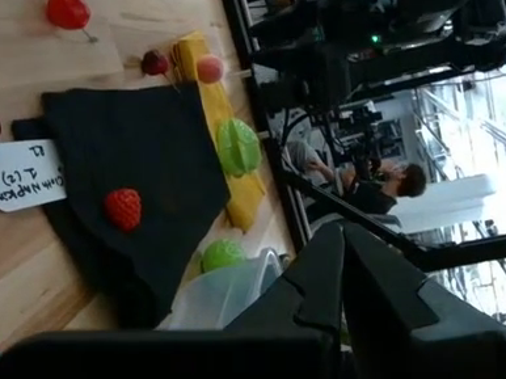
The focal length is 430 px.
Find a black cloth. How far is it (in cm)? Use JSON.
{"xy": [130, 135], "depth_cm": 32.9}
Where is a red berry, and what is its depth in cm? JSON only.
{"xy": [121, 199], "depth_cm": 28.3}
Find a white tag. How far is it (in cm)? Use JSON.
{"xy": [22, 163], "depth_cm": 22.7}
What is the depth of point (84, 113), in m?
0.28
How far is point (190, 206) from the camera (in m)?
0.39
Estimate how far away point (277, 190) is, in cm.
78.5
